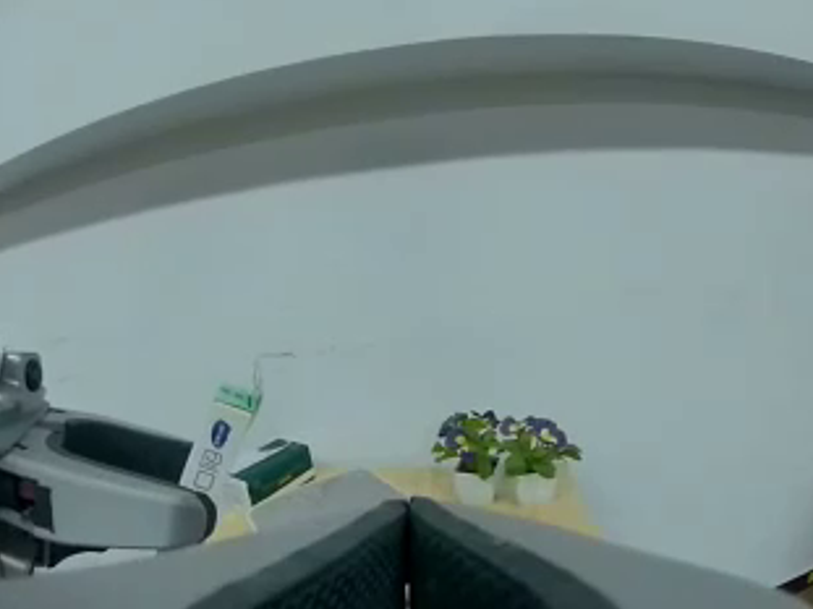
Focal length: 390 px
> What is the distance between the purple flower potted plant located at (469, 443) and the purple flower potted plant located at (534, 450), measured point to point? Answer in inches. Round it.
4 inches
